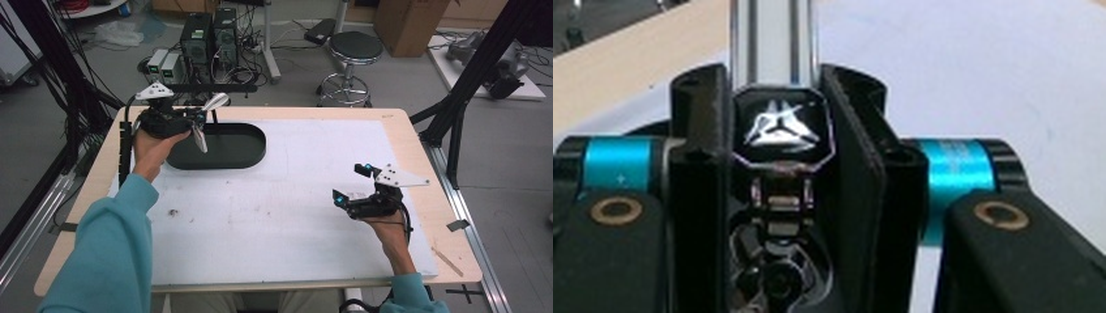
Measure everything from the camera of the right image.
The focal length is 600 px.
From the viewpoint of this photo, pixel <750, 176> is 9.6 centimetres away.
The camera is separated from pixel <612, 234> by 6.3 centimetres.
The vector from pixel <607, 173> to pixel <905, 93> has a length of 37.8 centimetres.
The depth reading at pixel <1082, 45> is 53.8 centimetres.
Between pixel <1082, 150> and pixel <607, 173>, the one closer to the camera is pixel <607, 173>.
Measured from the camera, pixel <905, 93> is 44.5 centimetres away.
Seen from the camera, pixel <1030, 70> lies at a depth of 49.6 centimetres.
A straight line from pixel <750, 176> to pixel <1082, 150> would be 39.1 centimetres long.
